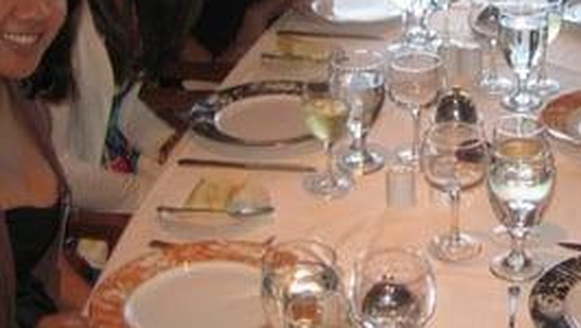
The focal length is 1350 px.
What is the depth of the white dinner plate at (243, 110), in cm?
229.9
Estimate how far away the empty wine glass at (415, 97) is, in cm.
210.2
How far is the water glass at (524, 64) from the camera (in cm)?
234.3
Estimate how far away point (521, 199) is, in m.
1.667
